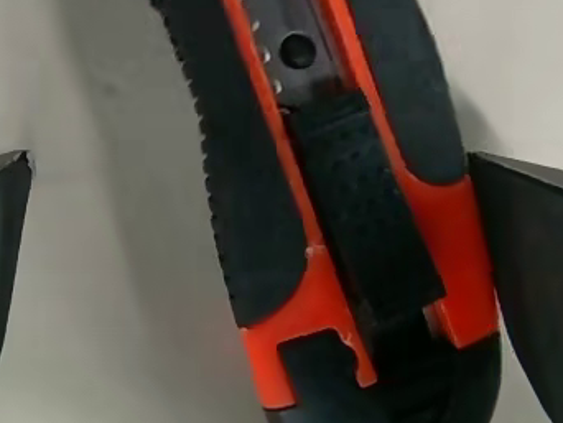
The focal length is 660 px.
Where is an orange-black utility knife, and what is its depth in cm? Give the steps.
Pixel: (349, 234)
Edge pixels: (202, 135), (442, 69)
Size in pixels = sqrt((442 - 202)^2 + (135 - 69)^2) = 249 px
Real size ≈ 3.5 cm
Distance = focal length * real size / size in pixels = 660 * 3.5 / 249 = 9.3 cm
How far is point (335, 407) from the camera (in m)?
0.090
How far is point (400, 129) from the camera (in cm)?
9.0
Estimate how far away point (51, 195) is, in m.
0.103
